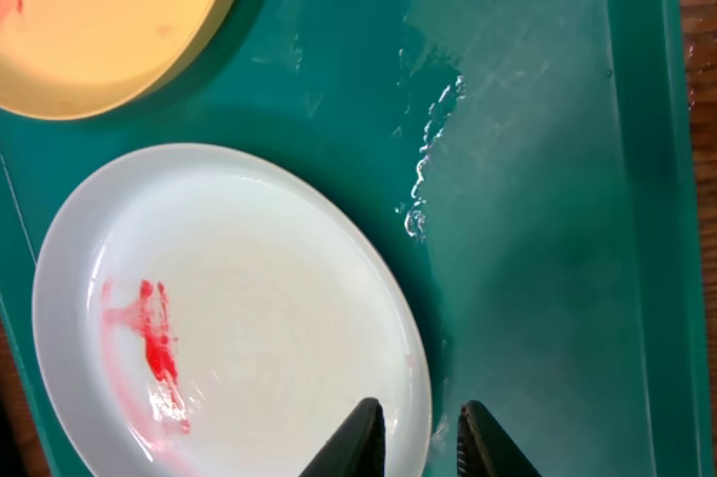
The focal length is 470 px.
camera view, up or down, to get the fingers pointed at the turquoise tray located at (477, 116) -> up
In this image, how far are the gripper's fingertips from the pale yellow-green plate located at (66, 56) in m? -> around 0.216 metres
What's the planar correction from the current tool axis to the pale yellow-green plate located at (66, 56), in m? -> 0.150 metres left and 0.067 metres up
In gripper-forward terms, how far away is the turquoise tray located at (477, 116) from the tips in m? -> around 0.095 metres
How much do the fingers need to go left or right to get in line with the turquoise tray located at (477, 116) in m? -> 0.020 metres right
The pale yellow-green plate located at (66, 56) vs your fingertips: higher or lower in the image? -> higher
